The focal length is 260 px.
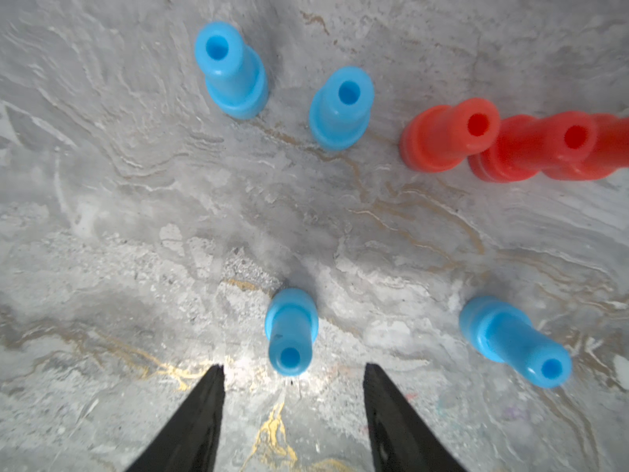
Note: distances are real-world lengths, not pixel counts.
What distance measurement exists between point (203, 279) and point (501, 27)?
0.183m

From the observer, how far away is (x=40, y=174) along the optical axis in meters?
0.125

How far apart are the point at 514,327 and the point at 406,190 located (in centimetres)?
7.2

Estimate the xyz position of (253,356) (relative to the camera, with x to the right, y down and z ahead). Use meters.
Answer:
(-0.034, 0.061, 0.144)

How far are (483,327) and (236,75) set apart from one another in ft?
0.484

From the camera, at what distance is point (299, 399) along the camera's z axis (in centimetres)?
14.9

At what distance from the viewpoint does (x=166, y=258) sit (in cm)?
13.4

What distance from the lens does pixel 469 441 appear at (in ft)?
0.512

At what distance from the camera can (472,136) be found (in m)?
0.097

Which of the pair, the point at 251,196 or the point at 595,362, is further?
the point at 595,362

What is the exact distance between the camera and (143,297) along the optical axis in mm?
137

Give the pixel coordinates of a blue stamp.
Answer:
[291,331]

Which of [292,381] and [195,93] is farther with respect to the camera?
[292,381]

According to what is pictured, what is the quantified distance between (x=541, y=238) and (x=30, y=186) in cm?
26.3

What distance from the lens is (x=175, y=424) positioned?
66mm

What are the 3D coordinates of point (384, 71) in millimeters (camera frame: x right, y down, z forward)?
(33, -73, 127)

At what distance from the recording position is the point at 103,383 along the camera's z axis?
0.467ft
